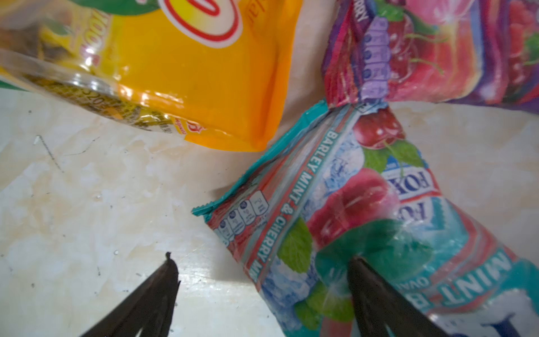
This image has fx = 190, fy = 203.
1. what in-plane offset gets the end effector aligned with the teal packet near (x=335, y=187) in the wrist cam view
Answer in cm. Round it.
Right 4 centimeters, up 3 centimeters.
